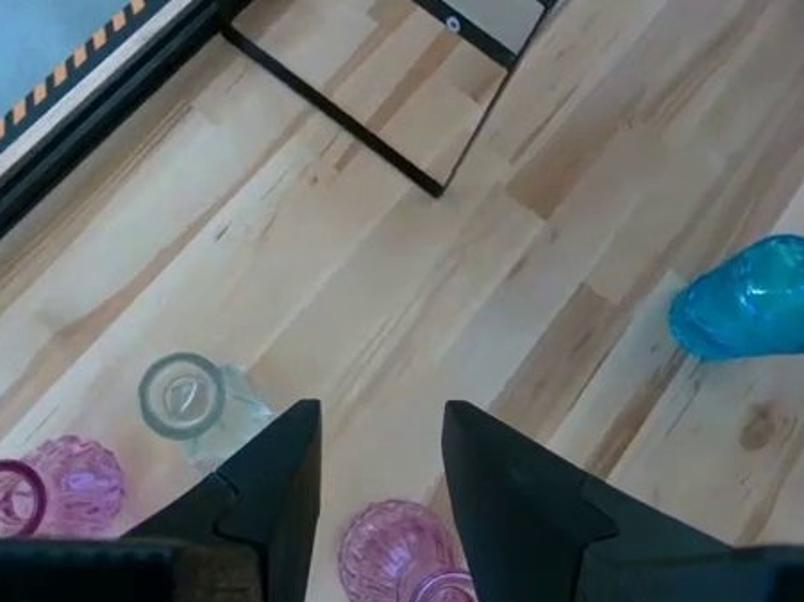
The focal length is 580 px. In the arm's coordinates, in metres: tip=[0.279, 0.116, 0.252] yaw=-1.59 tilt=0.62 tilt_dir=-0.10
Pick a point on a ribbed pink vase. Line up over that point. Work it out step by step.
Ribbed pink vase: pixel (383, 561)
Going straight down, the gripper lands at: (332, 470)
Gap right in the image ≈ 0.025 m
Gap up in the image ≈ -0.049 m
Image right, in the arm's axes = (cos(yaw), sin(yaw)) = (cos(-1.59), sin(-1.59)) = (-0.019, -1.000)
Image up, in the arm's axes = (-sin(yaw), cos(yaw)) = (1.000, -0.019)
Move = gap right × image right + gap up × image up = 0.025 × (-0.019, -1.000) + (-0.049) × (1.000, -0.019) = (-0.049, -0.024) m
Target = tip + move = (0.279, 0.116) + (-0.049, -0.024) = (0.230, 0.092) m
Distance to move = √((-0.049)² + (-0.024)²) = 0.055 m
Lined up already (within 0.02 m)? 0.055 ≥ 0.02, so no
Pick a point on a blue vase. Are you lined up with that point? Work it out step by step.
Blue vase: pixel (772, 304)
Going straight down, the gripper lands at: (332, 470)
Gap right in the image ≈ 0.245 m
Gap up in the image ≈ 0.088 m
Image right, in the arm's axes = (cos(yaw), sin(yaw)) = (cos(-1.59), sin(-1.59)) = (-0.019, -1.000)
Image up, in the arm's axes = (-sin(yaw), cos(yaw)) = (1.000, -0.019)
Move = gap right × image right + gap up × image up = 0.245 × (-0.019, -1.000) + 0.088 × (1.000, -0.019) = (0.083, -0.247) m
Target = tip + move = (0.279, 0.116) + (0.083, -0.247) = (0.362, -0.131) m
Distance to move = √(0.083² + (-0.247)²) = 0.261 m
Lined up (within 0.02 m)? 0.261 ≥ 0.02, so no
